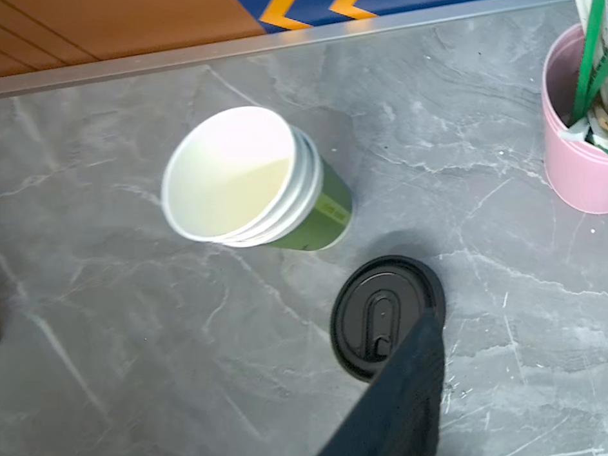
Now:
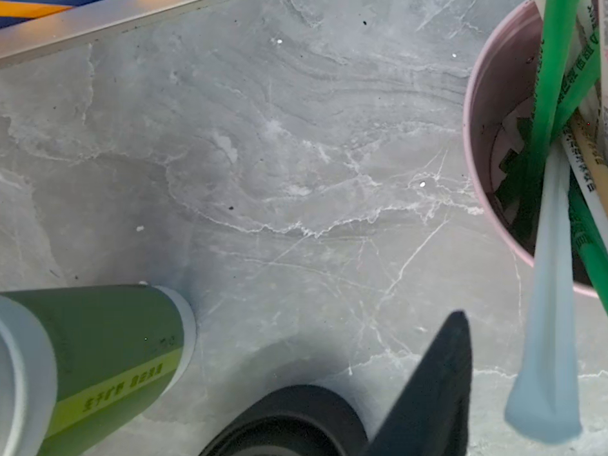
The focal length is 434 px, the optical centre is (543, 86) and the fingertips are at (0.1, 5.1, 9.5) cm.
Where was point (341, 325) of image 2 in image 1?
[439, 228]
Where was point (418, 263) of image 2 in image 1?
[491, 199]
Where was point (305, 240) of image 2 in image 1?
[425, 173]
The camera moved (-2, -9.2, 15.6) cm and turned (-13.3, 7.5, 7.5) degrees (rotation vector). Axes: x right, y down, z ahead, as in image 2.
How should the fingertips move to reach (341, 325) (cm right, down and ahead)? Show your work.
Match in image 1: (439, 228)
Lens distortion: small
With the camera's turn undone = (439, 228) rotated by (13.3, -7.5, -7.5) degrees = (397, 142)
Shift in y = 142 - 325 = -183 px
Pixels from centre = 142 - 86 = 56 px
Depth = (focal length * move down - pixels from centre * move ahead) / shift = (434 * (-9.2) - 56 * 15.6) / (-183) = (-3992.8 - 873.6) / (-183) = -4866.4 / (-183) = 26.6 cm
Right of the camera: about -12.4 cm
Down from the camera: about 13.7 cm
From the fingertips = (right, down, depth) - fingertips = (-12.4, 13.7, 26.6) - (0.1, 5.1, 9.5) = (-12.5, 8.6, 17.1) cm
Between the fingers? no
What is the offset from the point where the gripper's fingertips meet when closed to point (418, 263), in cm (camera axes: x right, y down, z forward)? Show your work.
Match in image 1: (491, 199)
Lens distortion: small
With the camera's turn undone = (491, 199) rotated by (13.3, -7.5, -7.5) degrees = (444, 107)
Shift in y = 107 - 263 = -156 px
Pixels from centre = 107 - 86 = 21 px
Depth = (focal length * move down - pixels from centre * move ahead) / shift = (434 * (-9.2) - 21 * 15.6) / (-156) = (-3992.8 - 327.6) / (-156) = -4320.4 / (-156) = 27.7 cm
Right of the camera: about -8.0 cm
Down from the camera: about 10.5 cm
From the fingertips = (right, down, depth) - fingertips = (-8.0, 10.5, 27.7) - (0.1, 5.1, 9.5) = (-8.1, 5.4, 18.2) cm
Between the fingers? no
